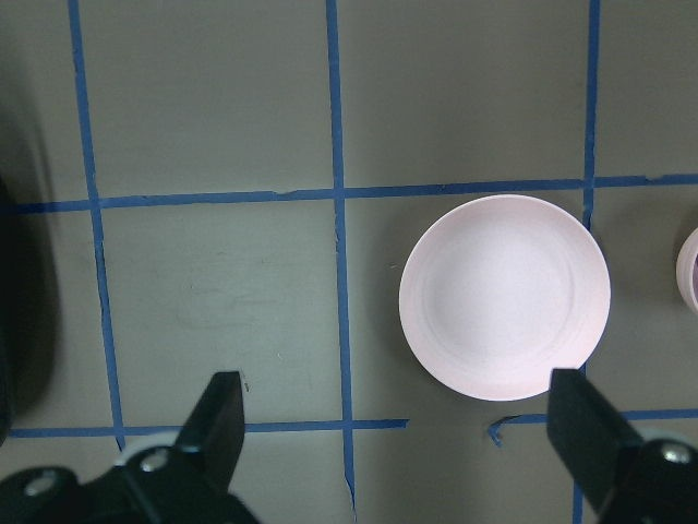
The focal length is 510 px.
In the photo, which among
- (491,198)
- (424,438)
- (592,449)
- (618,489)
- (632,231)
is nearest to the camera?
(618,489)

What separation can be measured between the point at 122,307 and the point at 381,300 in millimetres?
260

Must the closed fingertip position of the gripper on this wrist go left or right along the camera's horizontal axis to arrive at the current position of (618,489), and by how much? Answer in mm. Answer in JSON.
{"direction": "right", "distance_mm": 35}

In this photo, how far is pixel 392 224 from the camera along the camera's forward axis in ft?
1.633

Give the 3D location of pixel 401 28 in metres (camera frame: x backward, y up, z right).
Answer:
(-0.470, 0.213, 0.040)

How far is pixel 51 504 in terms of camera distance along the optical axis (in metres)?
0.088

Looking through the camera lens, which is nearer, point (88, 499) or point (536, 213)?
point (88, 499)

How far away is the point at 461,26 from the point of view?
18.48 inches

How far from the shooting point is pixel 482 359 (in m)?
0.511

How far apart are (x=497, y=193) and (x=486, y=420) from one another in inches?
9.15

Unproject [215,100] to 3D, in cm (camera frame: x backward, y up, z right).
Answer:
(-48.2, 15.0, -13.5)

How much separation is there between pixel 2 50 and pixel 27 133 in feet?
0.257

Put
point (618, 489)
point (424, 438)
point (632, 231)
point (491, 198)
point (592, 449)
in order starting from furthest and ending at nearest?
1. point (424, 438)
2. point (632, 231)
3. point (491, 198)
4. point (592, 449)
5. point (618, 489)

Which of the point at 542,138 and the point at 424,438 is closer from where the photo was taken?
the point at 542,138

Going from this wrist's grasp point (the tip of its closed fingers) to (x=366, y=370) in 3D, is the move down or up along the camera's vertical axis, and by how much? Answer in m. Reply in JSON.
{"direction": "down", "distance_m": 0.074}

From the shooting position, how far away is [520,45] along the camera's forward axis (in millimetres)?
471

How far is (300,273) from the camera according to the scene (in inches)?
19.92

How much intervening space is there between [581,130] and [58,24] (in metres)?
0.500

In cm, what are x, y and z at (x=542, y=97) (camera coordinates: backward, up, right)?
(-47.8, 15.2, 17.3)

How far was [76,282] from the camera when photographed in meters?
0.509

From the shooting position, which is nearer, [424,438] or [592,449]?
[592,449]

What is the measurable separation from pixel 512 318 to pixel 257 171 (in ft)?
0.942

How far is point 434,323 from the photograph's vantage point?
503mm

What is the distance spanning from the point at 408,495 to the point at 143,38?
525mm

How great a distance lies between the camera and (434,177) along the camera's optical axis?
19.30 inches

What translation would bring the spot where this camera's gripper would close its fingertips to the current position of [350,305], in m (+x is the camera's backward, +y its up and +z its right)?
(-0.351, -0.007, -0.019)

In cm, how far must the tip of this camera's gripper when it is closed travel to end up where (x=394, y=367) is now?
36.8
